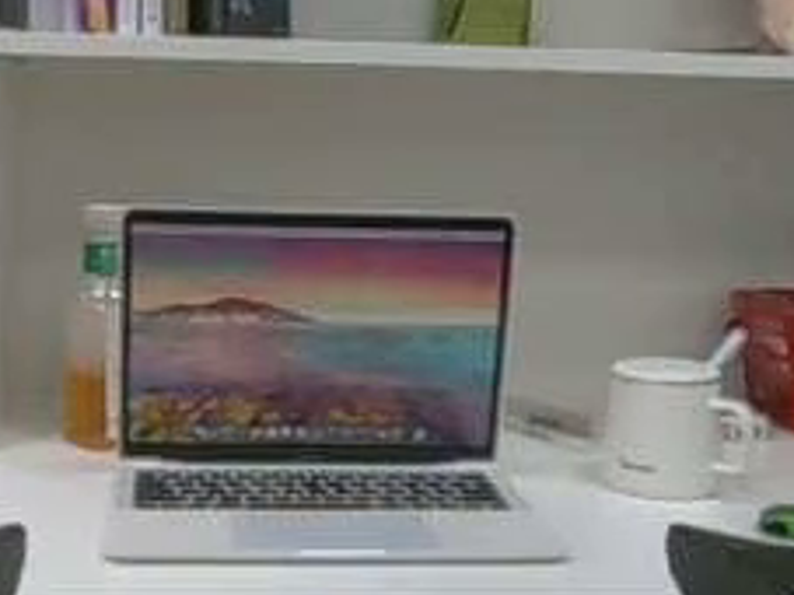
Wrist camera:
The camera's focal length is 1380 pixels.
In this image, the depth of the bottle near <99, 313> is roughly 45.1 in.
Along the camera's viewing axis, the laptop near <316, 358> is 42.2 in out.
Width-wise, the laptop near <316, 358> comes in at 11.6 in.
